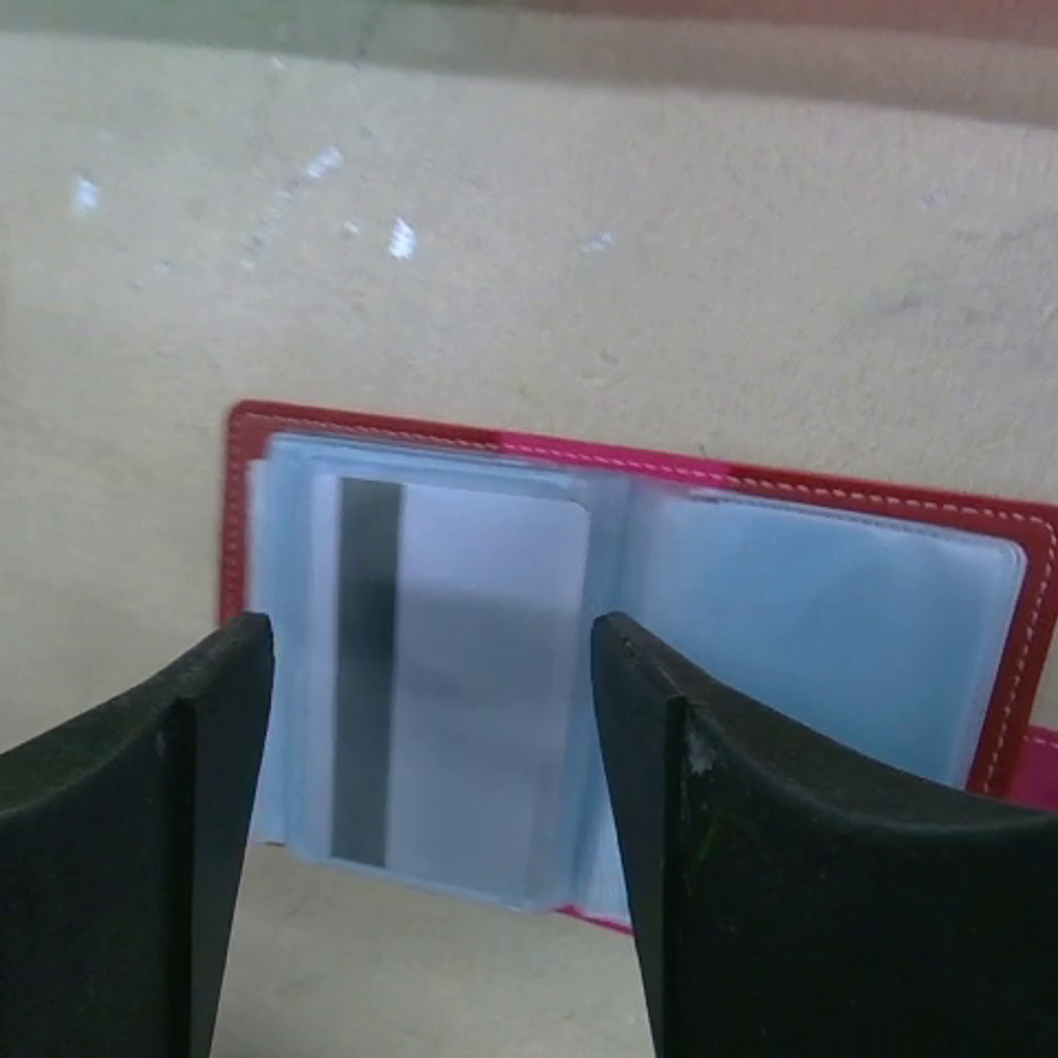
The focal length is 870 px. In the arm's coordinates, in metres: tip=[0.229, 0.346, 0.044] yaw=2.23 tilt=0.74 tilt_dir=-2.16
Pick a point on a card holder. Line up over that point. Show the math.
Card holder: pixel (435, 567)
Spot straight below the gripper: (459, 603)
Error right in the image ≈ -0.004 m
Error up in the image ≈ 0.007 m
Image right, in the arm's axes = (cos(yaw), sin(yaw)) = (cos(2.23), sin(2.23)) = (-0.612, 0.790)
Image up, in the arm's axes = (-sin(yaw), cos(yaw)) = (-0.790, -0.612)
Move = error right × image right + error up × image up = -0.004 × (-0.612, 0.790) + 0.007 × (-0.790, -0.612) = (-0.003, -0.007) m
Target = tip + move = (0.229, 0.346) + (-0.003, -0.007) = (0.226, 0.339) m
Length of the move = √((-0.003)² + (-0.007)²) = 0.008 m
Lined up before moving (within 0.02 m)? 0.008 < 0.02, so yes
